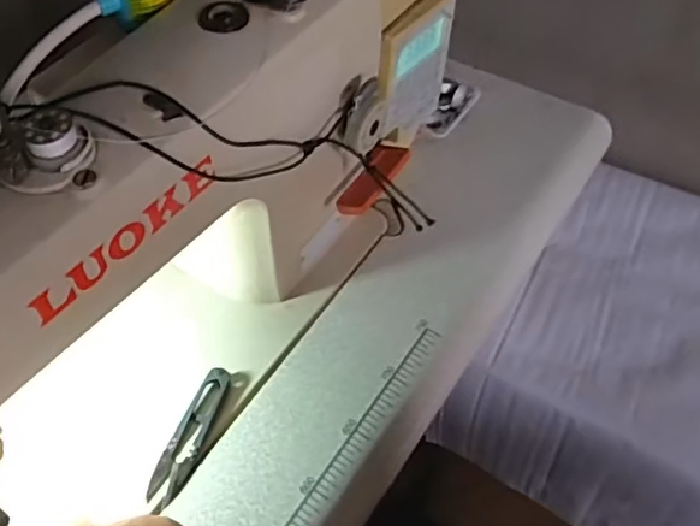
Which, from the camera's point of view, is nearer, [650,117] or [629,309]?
[629,309]

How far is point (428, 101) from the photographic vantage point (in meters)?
0.582

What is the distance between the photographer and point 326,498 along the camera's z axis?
1.498 feet

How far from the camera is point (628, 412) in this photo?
0.736 m

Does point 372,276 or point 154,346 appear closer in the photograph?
point 154,346

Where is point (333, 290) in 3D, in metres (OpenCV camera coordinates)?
(-0.015, 0.023, 0.557)

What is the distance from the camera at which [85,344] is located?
1.620ft

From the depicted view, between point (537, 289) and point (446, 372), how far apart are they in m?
0.309

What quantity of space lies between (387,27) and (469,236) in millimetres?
202

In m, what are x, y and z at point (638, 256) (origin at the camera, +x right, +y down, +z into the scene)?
(0.329, -0.006, 0.865)

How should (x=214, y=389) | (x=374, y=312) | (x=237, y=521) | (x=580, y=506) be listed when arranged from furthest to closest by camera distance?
(x=580, y=506), (x=374, y=312), (x=214, y=389), (x=237, y=521)

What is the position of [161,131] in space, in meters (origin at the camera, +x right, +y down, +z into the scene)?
(-0.099, -0.068, 0.349)

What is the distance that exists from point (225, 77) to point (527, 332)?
0.497 meters

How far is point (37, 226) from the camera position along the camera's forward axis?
0.305m

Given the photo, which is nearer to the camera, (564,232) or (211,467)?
(211,467)

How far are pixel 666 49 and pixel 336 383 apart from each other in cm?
68.1

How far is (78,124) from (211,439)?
24.2cm

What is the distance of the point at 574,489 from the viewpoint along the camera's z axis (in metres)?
0.800

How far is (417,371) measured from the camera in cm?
52.1

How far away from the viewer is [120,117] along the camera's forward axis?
13.62 inches

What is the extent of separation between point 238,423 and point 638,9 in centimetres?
76.3

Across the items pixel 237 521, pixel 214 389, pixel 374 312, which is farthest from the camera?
pixel 374 312

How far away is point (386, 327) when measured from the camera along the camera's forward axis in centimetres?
54.0
